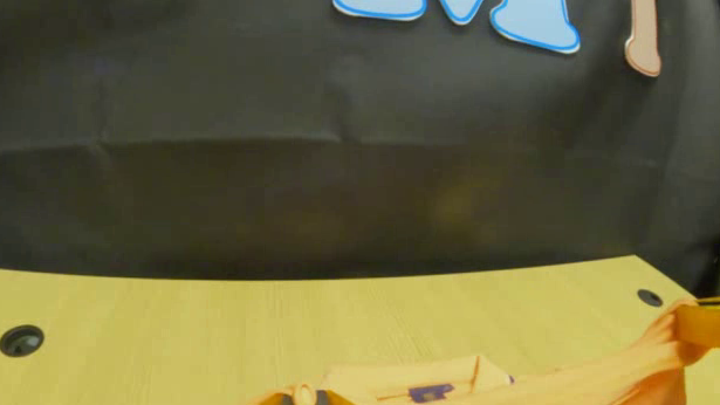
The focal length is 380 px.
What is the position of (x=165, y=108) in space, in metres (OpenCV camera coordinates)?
(-0.246, -0.144, 0.424)

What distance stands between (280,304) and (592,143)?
0.583m

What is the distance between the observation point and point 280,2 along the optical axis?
42.7 centimetres

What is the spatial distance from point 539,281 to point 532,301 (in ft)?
0.228

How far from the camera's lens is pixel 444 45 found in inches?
18.97

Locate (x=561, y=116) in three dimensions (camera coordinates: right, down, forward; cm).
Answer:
(33.3, -16.0, 53.6)

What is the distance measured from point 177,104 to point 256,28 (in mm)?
155

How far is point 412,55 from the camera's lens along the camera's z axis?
1.572 feet

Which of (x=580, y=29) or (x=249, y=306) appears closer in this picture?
(x=249, y=306)

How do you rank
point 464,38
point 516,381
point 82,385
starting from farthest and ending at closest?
point 464,38 > point 516,381 > point 82,385

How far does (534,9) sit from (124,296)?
29.57 inches

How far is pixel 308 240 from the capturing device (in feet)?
1.685

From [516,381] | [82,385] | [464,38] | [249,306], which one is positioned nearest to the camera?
[82,385]

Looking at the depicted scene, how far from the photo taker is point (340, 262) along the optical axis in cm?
53.3

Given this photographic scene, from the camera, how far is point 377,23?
46.1cm

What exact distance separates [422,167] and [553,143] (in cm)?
23.7

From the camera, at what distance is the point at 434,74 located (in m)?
0.490

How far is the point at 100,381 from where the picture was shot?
0.242 m

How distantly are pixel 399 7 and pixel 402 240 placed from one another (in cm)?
37.9

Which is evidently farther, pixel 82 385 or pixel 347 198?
pixel 347 198

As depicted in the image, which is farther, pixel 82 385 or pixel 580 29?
pixel 580 29

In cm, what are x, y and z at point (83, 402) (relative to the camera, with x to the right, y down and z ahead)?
(-23.0, 19.5, 21.1)

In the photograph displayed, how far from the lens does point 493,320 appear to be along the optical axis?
425 millimetres
